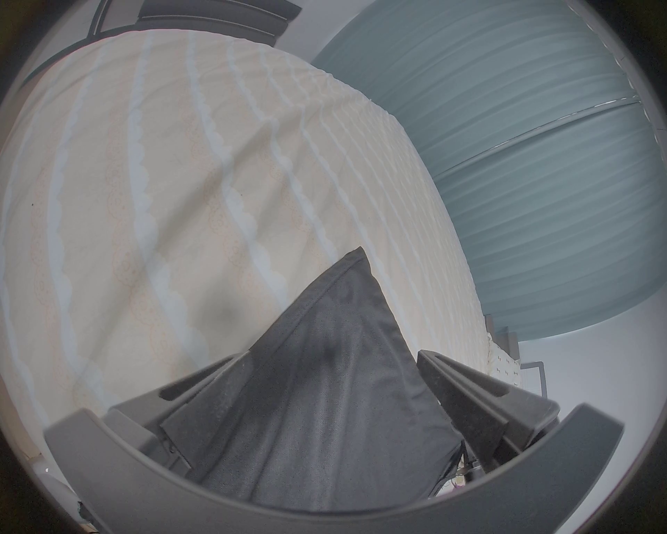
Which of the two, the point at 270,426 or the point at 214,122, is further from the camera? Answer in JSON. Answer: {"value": "point at 214,122"}
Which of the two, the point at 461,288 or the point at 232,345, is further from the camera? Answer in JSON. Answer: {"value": "point at 461,288"}
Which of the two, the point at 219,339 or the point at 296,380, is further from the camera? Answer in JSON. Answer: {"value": "point at 296,380"}
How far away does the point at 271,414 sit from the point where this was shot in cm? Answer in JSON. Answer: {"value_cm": 10.8}
